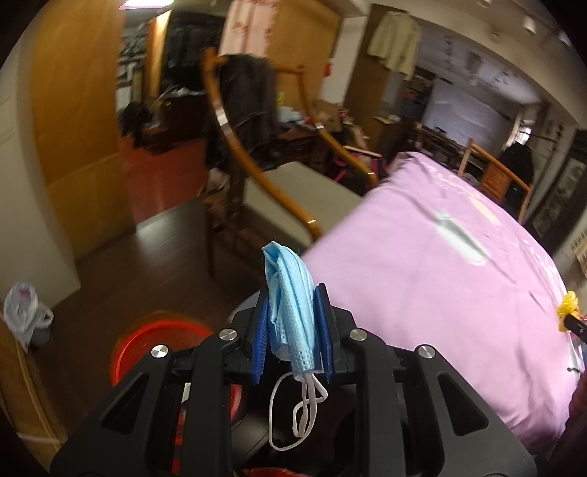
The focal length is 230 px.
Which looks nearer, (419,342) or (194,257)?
(419,342)

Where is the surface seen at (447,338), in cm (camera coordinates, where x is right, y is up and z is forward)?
(16.8, -11.3, 18.8)

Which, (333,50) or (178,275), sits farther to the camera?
(333,50)

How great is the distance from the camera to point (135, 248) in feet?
3.582

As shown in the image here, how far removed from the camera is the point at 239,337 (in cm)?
7.3

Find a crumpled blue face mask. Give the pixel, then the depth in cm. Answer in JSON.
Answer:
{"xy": [289, 297], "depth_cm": 9.7}

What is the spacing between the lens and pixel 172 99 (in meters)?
2.258

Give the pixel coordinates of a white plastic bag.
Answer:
[22, 308]

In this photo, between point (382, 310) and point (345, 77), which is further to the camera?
point (345, 77)

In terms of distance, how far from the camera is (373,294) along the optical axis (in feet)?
0.690

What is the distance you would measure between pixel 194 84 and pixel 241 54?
126.89 inches

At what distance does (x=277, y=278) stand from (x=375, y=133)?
2.487 m

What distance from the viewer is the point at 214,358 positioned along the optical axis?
0.061m

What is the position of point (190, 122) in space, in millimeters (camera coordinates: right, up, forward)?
(-1482, 1613, 2707)

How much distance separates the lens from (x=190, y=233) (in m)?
1.287

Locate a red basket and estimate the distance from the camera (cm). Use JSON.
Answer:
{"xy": [146, 341], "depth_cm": 29.3}

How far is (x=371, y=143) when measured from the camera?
7.279 feet

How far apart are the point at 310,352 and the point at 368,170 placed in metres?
0.937

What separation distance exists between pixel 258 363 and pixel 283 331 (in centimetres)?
2.7

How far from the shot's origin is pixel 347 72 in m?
1.983

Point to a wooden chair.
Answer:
(264, 176)
